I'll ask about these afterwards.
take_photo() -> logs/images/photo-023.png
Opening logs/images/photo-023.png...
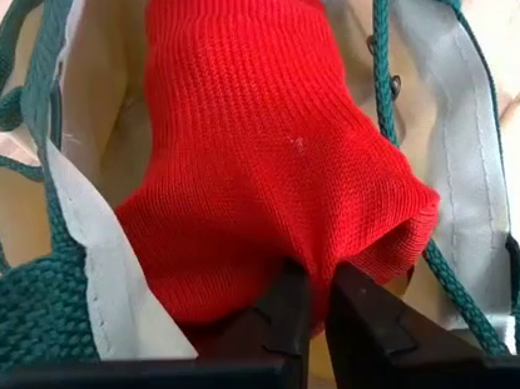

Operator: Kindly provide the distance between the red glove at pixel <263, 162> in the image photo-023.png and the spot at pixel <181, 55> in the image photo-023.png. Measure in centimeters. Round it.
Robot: 4 centimetres
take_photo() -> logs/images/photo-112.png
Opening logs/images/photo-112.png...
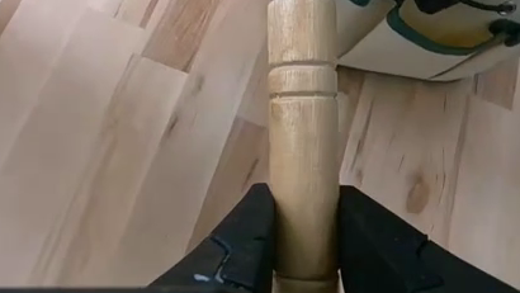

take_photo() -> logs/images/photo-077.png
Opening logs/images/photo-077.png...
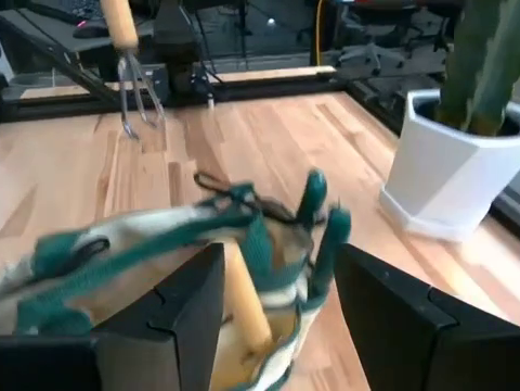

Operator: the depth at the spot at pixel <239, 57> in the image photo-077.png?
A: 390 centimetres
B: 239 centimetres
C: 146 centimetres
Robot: A
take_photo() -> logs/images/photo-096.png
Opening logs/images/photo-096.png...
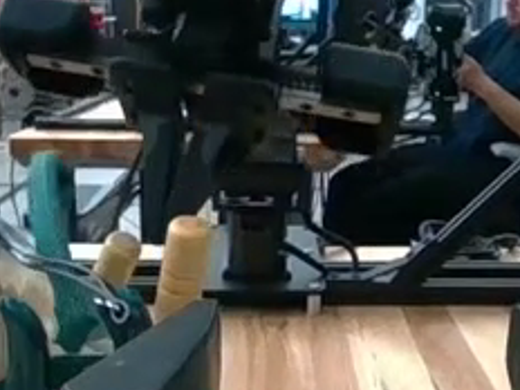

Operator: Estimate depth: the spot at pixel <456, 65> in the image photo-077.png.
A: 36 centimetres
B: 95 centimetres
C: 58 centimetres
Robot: A
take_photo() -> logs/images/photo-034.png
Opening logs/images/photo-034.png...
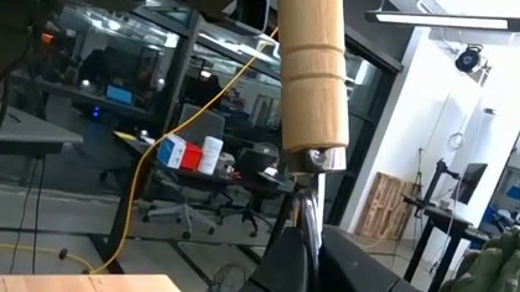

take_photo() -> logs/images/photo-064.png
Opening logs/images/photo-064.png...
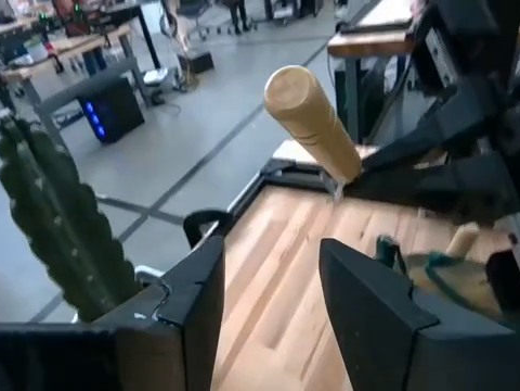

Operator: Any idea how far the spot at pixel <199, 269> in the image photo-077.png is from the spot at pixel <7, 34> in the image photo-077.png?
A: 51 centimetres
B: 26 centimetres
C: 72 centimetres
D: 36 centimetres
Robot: C
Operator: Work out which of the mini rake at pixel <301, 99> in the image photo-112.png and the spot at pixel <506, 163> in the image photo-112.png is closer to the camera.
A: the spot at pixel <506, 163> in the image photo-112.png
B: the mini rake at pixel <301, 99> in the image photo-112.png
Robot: B
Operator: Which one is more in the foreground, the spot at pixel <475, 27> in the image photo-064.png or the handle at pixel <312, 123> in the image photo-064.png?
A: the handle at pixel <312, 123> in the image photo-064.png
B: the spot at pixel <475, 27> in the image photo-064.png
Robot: A
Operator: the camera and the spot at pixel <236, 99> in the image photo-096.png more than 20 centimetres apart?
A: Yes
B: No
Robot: A
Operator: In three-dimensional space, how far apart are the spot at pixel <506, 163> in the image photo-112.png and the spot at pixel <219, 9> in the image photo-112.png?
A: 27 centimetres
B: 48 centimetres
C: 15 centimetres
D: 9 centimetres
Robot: A
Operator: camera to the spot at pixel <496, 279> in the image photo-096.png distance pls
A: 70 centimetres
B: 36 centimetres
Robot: A
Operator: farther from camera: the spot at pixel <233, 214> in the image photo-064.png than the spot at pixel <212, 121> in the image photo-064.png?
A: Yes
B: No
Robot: B
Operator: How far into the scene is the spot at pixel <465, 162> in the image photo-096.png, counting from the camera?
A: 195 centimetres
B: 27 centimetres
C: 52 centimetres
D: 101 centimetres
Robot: A
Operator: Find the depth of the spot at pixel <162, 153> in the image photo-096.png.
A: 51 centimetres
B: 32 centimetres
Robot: B
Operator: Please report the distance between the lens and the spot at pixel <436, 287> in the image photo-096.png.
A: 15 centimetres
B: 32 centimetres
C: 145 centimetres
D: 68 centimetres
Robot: D
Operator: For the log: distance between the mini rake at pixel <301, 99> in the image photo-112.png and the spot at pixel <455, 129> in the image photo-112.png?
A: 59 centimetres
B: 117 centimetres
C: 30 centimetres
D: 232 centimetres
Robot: C
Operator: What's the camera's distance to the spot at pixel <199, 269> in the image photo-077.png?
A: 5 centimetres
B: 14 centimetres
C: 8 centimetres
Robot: C
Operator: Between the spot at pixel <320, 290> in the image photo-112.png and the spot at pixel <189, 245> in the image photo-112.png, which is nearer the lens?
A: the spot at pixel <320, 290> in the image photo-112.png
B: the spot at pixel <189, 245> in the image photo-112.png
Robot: A
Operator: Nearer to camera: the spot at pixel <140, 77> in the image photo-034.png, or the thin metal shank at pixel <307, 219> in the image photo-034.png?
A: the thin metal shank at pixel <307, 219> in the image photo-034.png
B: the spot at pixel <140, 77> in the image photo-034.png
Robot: A
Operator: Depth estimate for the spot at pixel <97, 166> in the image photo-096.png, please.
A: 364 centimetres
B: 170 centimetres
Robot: B
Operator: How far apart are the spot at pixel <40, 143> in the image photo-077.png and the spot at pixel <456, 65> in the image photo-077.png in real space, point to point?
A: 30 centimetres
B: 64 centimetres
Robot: B
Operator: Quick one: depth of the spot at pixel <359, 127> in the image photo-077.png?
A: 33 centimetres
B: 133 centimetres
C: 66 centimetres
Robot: C
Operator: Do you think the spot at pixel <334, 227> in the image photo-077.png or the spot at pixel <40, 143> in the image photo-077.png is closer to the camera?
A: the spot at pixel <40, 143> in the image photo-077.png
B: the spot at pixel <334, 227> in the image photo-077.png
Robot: B
